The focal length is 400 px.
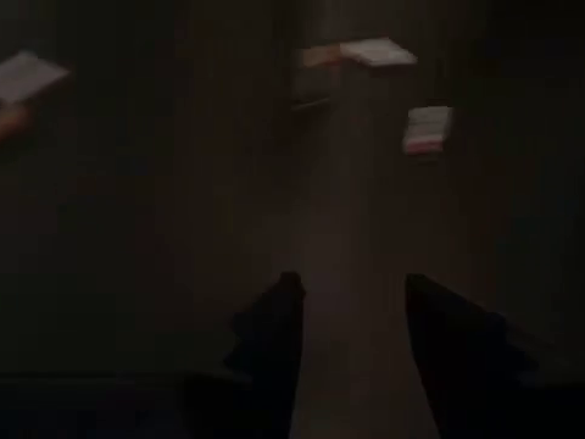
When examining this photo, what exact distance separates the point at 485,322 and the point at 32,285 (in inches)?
9.49

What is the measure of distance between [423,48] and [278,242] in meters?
0.200

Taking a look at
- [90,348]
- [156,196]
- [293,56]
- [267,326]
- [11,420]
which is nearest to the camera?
[11,420]

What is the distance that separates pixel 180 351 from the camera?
0.226 metres

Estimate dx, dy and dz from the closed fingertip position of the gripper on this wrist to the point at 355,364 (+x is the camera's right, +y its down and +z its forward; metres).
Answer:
(0.022, 0.067, 0.126)

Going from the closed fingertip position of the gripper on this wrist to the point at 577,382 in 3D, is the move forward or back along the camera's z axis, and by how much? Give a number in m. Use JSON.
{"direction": "back", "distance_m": 0.064}

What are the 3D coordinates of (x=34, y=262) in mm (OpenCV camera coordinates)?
(-147, 25, 232)

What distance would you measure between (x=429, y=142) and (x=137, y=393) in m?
0.286

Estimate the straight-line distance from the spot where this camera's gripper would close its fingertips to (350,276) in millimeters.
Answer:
144

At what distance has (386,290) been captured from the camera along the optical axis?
0.250 meters

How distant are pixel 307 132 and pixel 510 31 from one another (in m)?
0.210

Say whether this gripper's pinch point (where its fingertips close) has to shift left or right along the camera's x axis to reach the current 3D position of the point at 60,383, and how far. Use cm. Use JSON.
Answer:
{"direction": "left", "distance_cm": 3.7}

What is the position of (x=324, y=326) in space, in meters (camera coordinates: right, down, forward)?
(0.020, 0.065, 0.239)

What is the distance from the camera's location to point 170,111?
270 millimetres

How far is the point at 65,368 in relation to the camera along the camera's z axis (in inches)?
8.58

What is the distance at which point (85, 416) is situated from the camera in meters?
0.037

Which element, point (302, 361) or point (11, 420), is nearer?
point (11, 420)

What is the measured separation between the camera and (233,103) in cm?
27.7

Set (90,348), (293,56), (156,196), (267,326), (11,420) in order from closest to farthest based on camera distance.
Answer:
(11,420), (267,326), (90,348), (156,196), (293,56)

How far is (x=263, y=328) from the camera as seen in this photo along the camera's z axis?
0.238 ft

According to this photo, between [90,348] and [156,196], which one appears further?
[156,196]

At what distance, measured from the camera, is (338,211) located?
0.262 m

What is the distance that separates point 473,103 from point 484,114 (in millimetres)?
12

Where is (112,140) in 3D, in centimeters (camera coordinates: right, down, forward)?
(-11.5, -5.0, 25.9)

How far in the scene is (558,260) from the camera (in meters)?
0.270

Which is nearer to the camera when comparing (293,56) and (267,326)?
(267,326)

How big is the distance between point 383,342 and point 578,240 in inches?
6.66
